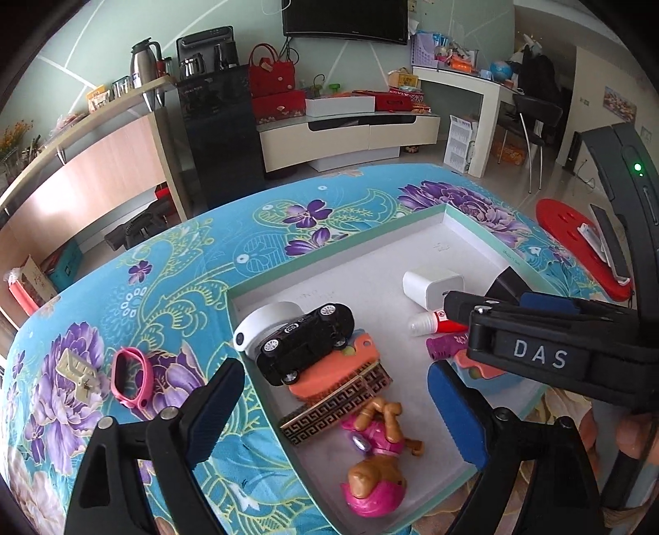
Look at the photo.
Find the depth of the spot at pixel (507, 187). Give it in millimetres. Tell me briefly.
About 1388 millimeters from the camera.
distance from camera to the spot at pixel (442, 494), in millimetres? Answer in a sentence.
I'd say 111 millimeters.
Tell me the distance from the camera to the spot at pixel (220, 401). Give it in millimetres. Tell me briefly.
Somewhere near 80 millimeters.
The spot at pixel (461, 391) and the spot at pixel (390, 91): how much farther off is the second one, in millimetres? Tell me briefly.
Looks like 1338 millimeters.
